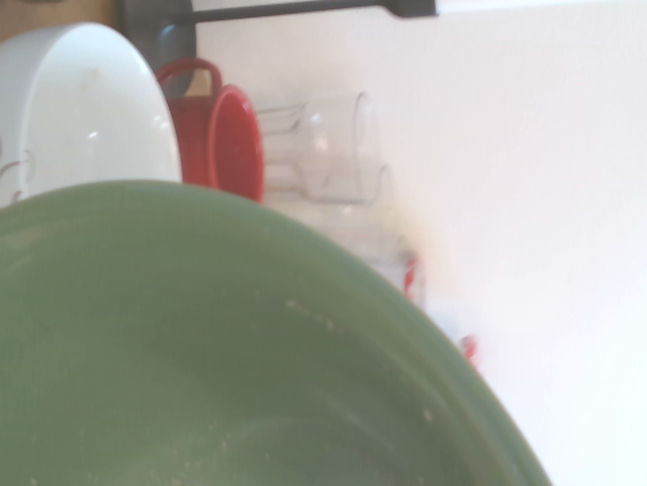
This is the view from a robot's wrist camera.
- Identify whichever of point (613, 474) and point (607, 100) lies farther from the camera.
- Point (613, 474) sits farther back.
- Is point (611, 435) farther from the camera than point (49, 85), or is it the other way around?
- My answer is point (611, 435).
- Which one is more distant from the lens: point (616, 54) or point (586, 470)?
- Point (586, 470) is further away.
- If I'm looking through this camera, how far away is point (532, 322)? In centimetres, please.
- Somewhere near 78.5 cm.
